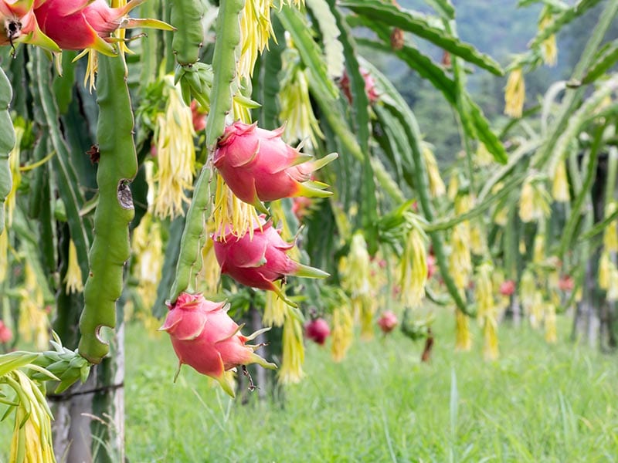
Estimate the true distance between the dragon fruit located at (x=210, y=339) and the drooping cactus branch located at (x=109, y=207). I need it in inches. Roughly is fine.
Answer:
About 10 in.
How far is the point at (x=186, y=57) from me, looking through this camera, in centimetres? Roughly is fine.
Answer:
About 122 cm.
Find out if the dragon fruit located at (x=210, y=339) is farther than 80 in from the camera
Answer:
Nope.
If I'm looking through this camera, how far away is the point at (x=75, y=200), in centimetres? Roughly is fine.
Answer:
About 182 cm.
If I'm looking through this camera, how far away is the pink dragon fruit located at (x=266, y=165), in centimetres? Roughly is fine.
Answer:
About 109 cm.
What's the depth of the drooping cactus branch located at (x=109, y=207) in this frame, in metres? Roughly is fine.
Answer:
About 1.28 m.
